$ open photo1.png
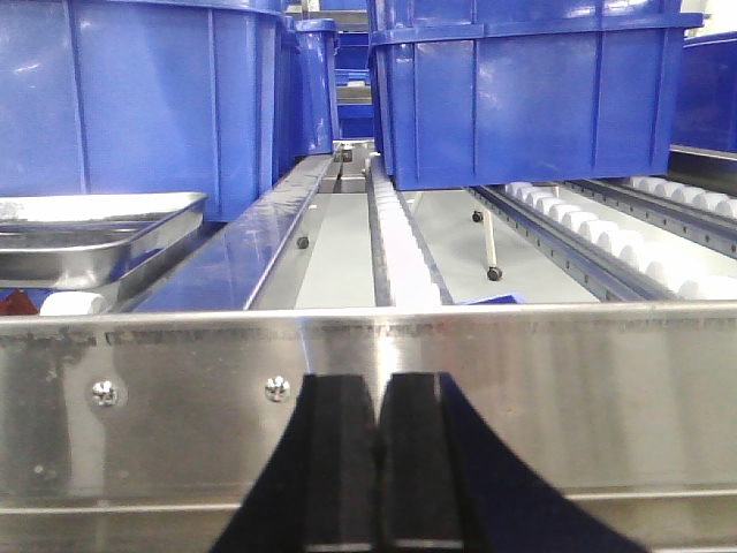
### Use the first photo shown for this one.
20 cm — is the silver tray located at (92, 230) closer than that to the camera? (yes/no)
no

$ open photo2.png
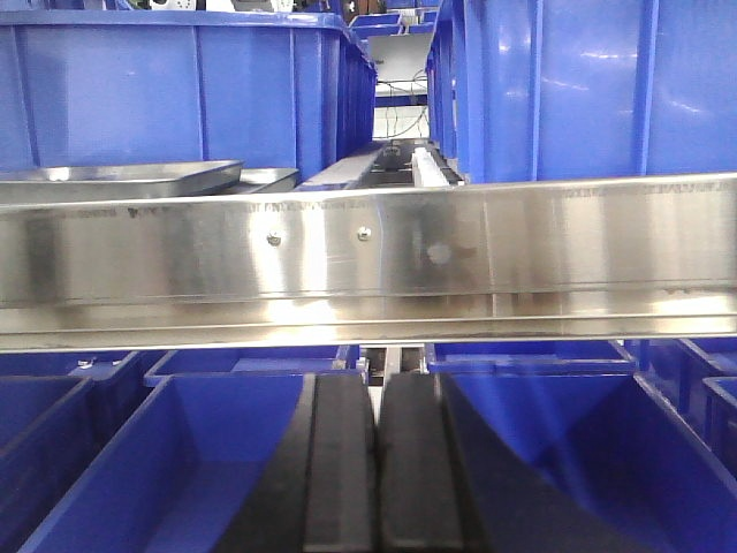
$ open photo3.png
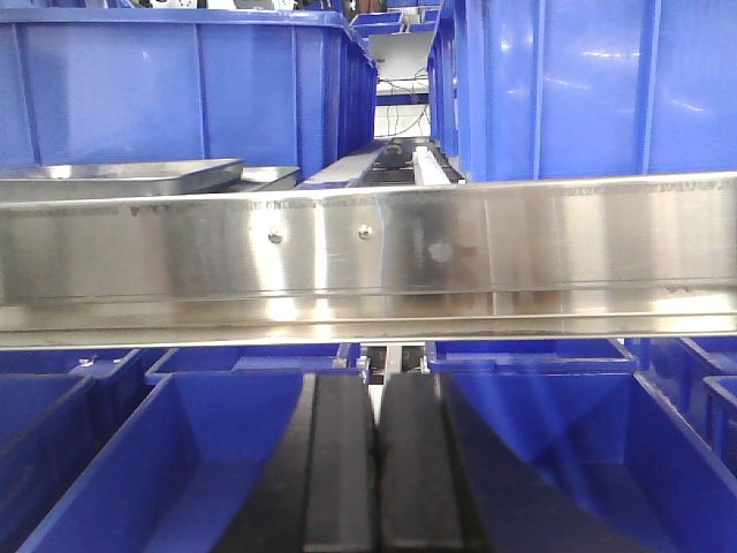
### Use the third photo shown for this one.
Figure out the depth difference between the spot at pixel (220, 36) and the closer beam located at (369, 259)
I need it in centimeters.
22.6

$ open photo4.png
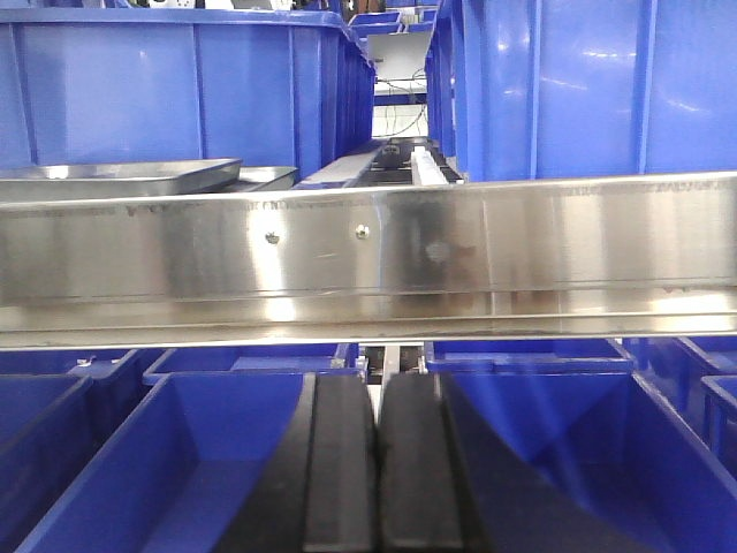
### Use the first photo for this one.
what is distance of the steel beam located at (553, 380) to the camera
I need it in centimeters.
19.7

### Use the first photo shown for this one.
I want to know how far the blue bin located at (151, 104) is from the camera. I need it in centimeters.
44.6

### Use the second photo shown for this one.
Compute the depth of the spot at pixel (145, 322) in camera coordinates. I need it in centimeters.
35.6

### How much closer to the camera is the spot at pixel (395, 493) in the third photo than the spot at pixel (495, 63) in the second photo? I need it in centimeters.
27.6

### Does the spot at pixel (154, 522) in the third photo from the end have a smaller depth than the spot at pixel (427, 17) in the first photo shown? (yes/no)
no

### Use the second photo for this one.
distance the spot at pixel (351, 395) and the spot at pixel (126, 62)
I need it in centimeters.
56.8

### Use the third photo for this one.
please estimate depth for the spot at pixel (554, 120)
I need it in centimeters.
34.7

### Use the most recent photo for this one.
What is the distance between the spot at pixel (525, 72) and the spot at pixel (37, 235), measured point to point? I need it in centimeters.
31.3

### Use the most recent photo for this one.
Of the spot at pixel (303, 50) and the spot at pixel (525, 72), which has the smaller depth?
spot at pixel (525, 72)

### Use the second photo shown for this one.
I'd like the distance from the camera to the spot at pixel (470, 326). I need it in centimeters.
34.5

